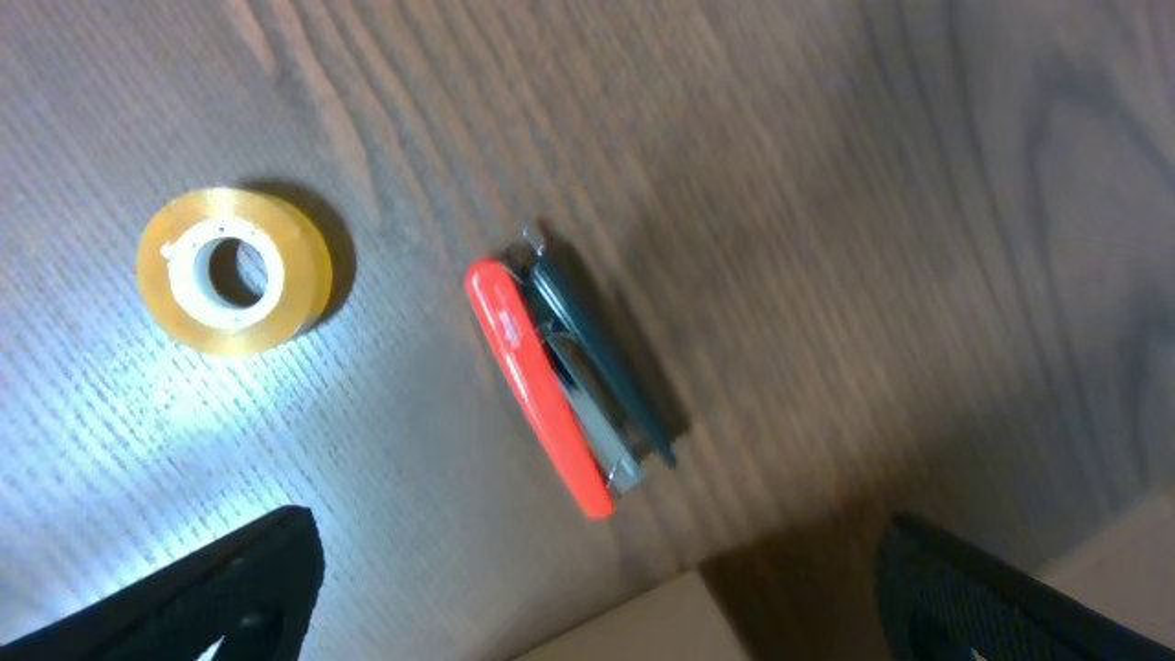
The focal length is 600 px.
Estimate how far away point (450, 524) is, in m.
0.23
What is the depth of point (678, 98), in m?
0.22
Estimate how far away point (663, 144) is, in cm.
22.0
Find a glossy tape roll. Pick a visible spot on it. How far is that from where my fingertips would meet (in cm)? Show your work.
Where the fingertips would meet: pixel (585, 541), depth ≈ 9.5 cm
Glossy tape roll: pixel (213, 217), depth ≈ 19.0 cm
Forward = object depth − fingertip depth = 19.0 − 9.5 = 9.5 cm
Right of the fingertips ≈ -12.0 cm
Down from the fingertips ≈ -7.0 cm
Total distance = √(forward² + right² + down²) = √(9.5² + (-12.0)² + (-7.0)²) = 16.8 cm
